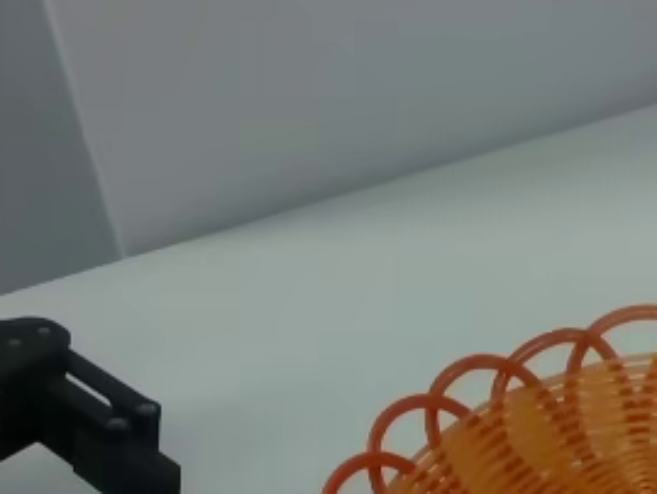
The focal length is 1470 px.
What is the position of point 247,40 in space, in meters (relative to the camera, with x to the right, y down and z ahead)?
(-0.043, -0.112, 0.825)

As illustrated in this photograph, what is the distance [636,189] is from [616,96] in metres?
0.186

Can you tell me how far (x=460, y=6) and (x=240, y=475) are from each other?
438 millimetres

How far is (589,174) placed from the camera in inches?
30.21

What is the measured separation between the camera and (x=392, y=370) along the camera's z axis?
0.548 m

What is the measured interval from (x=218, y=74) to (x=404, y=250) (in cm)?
17.9

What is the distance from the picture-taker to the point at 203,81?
823 mm

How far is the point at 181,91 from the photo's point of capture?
82.1 centimetres

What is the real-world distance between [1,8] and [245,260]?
39.6 centimetres

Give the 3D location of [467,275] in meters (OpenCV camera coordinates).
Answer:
(0.061, 0.012, 0.643)

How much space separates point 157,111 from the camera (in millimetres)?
820

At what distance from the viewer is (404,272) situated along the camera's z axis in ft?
2.197

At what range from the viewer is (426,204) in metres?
0.788

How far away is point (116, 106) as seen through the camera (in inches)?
32.01

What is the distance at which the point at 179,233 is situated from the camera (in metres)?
0.837

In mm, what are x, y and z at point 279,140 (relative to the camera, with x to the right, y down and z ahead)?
(-27, -59, 842)
